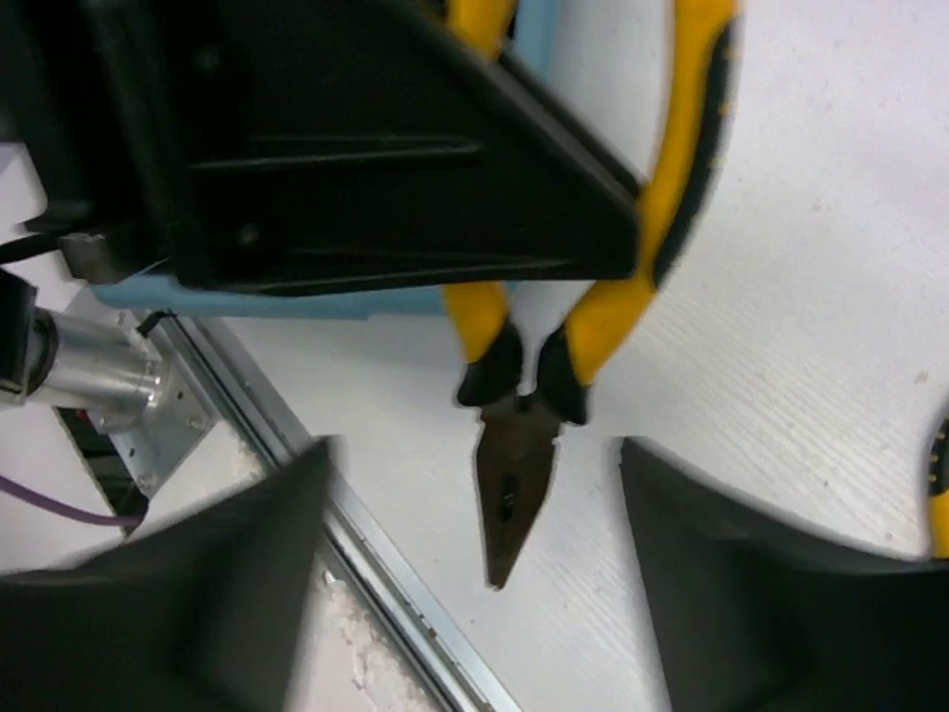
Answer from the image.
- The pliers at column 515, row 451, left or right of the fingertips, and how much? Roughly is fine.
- right by 1 centimetre
